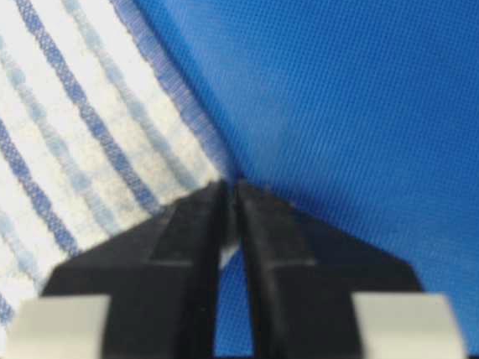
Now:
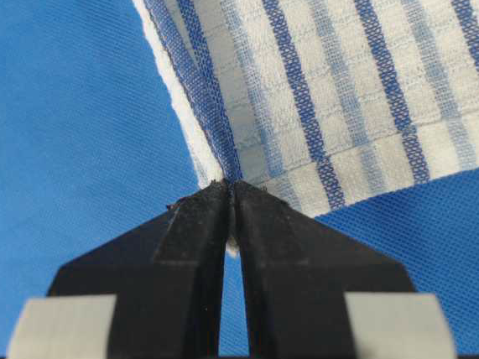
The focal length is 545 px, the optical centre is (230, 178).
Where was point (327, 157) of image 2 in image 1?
out of view
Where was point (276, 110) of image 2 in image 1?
out of view
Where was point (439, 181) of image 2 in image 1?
out of view
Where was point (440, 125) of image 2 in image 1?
out of view
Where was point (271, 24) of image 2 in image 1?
out of view
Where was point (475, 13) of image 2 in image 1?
out of view
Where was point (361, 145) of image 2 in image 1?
out of view
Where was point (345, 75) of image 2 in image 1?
out of view
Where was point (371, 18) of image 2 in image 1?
out of view
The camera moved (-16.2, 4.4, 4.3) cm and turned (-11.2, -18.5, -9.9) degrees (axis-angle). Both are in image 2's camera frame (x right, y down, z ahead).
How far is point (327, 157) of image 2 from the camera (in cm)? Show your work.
Same point in image 1: out of view, so can't triangulate
Depth ≈ 18.6 cm
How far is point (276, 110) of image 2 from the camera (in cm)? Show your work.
Same point in image 1: out of view, so can't triangulate
Depth ≈ 18.7 cm
